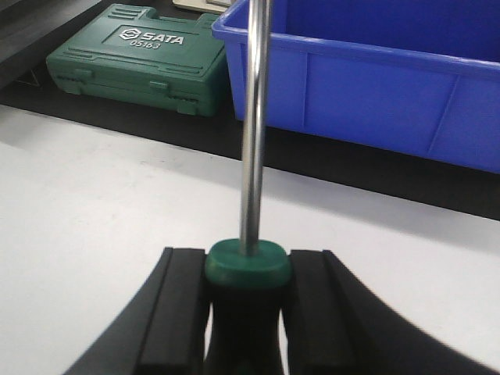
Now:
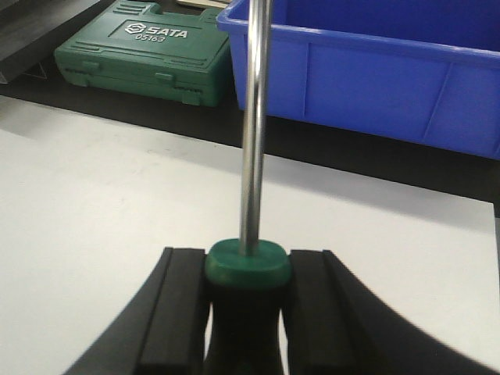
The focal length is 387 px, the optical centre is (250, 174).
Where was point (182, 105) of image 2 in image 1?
[177, 114]
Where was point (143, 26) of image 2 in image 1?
[138, 32]
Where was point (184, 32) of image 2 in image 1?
[180, 38]
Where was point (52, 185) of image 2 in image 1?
[41, 198]
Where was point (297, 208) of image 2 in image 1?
[296, 225]
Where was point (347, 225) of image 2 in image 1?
[348, 244]
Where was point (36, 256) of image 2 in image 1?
[22, 276]
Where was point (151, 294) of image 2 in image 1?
on the gripper
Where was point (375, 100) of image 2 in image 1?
[378, 112]
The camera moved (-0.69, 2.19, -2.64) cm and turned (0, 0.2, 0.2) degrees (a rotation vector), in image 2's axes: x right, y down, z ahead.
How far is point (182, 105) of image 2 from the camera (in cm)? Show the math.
Match in image 1: (177, 114)
Lens distortion: small
Without the rotation = (177, 114) rotated by (0, -0.2, -0.2) degrees = (175, 114)
Shift in y = 114 - 105 = 9 px, too small to triangulate
Depth by eye ≈ 74.4 cm
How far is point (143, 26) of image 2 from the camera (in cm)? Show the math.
Match in image 1: (138, 32)
Lens distortion: small
Without the rotation = (138, 32) rotated by (0, -0.2, -0.2) degrees = (136, 32)
Shift in x = 136 - 143 = -7 px, too small to triangulate
Depth by eye ≈ 81.3 cm
